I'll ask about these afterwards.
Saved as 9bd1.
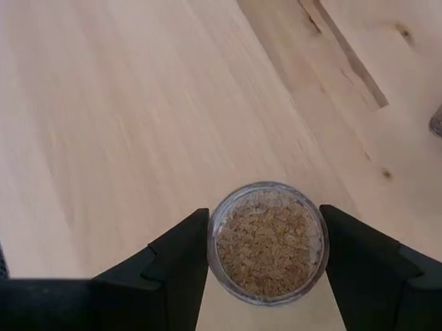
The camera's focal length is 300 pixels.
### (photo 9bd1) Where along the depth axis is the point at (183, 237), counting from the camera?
0.079 m

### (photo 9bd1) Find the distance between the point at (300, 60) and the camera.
0.309 m

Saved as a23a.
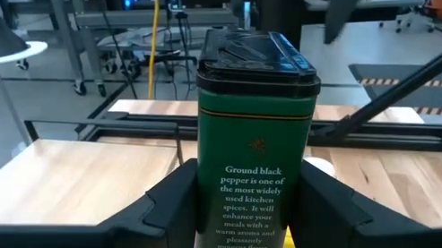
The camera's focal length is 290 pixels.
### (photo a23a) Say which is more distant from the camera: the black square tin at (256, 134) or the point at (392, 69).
the point at (392, 69)

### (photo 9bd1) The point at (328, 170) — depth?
0.146 m

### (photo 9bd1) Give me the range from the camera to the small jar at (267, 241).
0.082 m

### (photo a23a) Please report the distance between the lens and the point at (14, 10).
2.820 m

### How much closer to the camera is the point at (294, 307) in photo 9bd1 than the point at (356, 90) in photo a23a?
2.244 m

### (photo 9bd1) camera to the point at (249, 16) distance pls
0.333 m

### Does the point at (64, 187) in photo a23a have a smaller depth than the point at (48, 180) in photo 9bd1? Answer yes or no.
no

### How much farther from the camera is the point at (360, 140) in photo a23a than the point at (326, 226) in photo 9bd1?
0.484 m

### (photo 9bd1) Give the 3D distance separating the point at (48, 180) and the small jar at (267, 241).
0.158 m

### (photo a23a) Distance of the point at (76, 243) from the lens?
0.035 m

